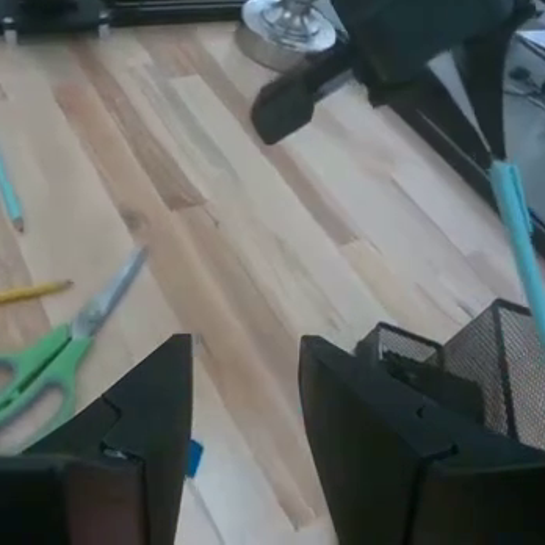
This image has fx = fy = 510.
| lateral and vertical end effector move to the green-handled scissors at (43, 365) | left by 11.3 centimeters, down by 12.2 centimeters |
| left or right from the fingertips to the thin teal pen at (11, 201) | left |
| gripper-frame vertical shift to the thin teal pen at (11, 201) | down by 4.0 centimeters |
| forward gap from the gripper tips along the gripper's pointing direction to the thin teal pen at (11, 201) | 30.8 centimeters |
